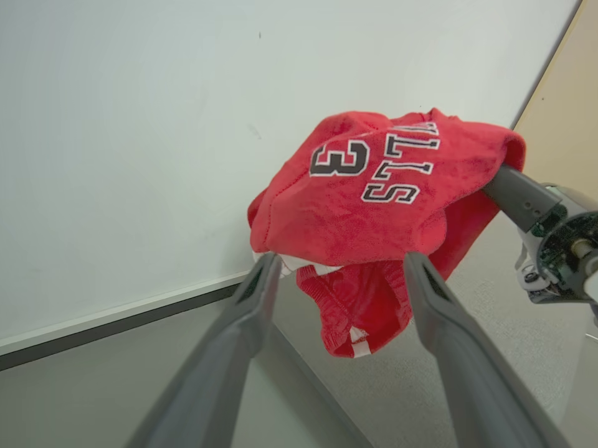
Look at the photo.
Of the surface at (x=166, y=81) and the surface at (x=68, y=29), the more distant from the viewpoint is the surface at (x=166, y=81).
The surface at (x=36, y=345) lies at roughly 56.7 cm from the camera.
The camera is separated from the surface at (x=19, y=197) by 45.4 cm.
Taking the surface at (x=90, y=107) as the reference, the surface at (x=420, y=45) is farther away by 32.0 cm.
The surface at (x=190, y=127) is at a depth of 54.9 cm.
